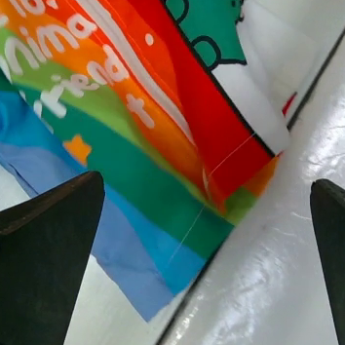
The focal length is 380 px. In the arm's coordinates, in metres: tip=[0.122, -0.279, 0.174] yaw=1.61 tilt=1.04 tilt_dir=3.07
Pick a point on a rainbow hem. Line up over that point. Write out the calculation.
Rainbow hem: pixel (176, 260)
Spot straight below the gripper: (180, 191)
Error right in the image ≈ -0.002 m
Error up in the image ≈ -0.050 m
Image right, in the arm's axes = (cos(yaw), sin(yaw)) = (cos(1.61), sin(1.61)) = (-0.039, 0.999)
Image up, in the arm's axes = (-sin(yaw), cos(yaw)) = (-0.999, -0.039)
Move = error right × image right + error up × image up = -0.002 × (-0.039, 0.999) + (-0.050) × (-0.999, -0.039) = (0.050, 0.000) m
Goal = tip + move = (0.122, -0.279) + (0.050, 0.000) = (0.172, -0.279) m
Distance to move = √(0.050² + 0.000²) = 0.050 m
Lined up before moving (within 0.02 m)? 0.050 ≥ 0.02, so no
